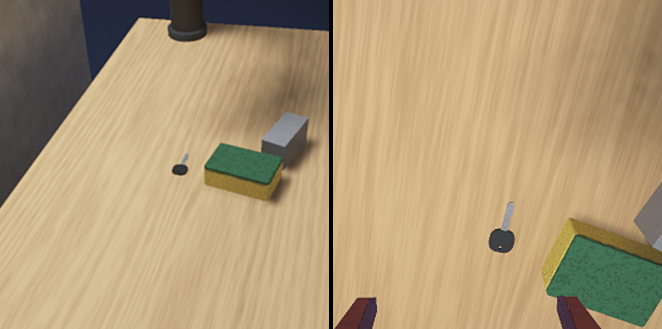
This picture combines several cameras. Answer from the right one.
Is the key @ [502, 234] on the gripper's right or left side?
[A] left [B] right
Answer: B
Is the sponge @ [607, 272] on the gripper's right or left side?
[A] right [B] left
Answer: A
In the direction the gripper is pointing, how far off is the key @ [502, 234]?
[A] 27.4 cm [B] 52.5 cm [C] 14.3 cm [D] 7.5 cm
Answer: A
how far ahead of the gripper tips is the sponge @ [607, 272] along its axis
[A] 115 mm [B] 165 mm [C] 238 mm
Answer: C
